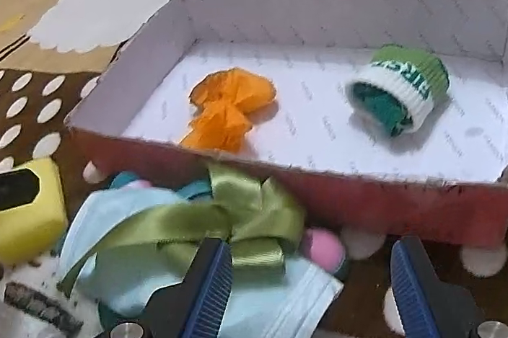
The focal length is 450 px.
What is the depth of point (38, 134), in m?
0.334
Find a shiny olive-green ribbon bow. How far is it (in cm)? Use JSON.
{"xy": [242, 212], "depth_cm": 19.5}
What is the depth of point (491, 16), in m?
0.287
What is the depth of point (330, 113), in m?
0.300
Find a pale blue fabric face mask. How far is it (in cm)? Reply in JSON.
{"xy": [274, 317], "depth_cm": 15.8}
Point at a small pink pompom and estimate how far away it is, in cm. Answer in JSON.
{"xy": [325, 248], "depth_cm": 21.4}
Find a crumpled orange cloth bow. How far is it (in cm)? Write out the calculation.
Pixel: (231, 101)
Endpoints: (190, 103), (262, 118)
Span in the image = √((262 − 190)² + (118 − 103)²) = 74 px
Physical span ≈ 5.3 cm
Distance = focal length × physical span / span in the image = 450 × 5.3 / 74 = 32.2 cm
